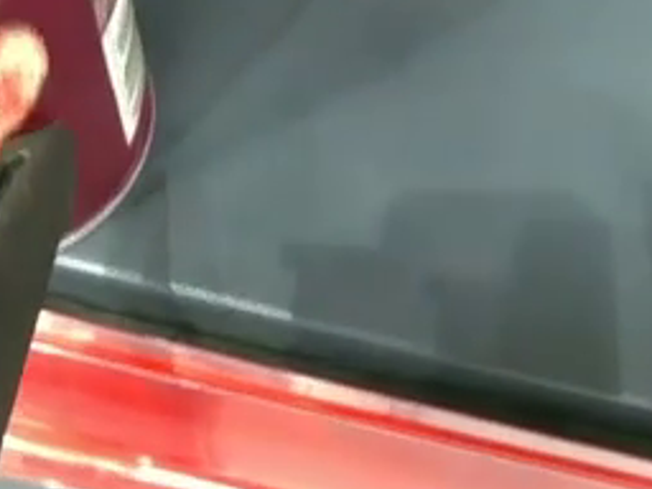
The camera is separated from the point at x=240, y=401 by 16.3 cm.
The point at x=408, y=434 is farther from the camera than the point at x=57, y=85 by 4.6 cm.
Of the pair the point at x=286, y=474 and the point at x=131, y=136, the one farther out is the point at x=286, y=474.
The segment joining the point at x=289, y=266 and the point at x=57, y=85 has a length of 6.3 cm.
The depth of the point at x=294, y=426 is 16.7 cm.
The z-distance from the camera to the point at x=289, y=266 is 16.5 cm.
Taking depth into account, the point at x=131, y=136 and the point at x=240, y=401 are 5.4 cm apart.
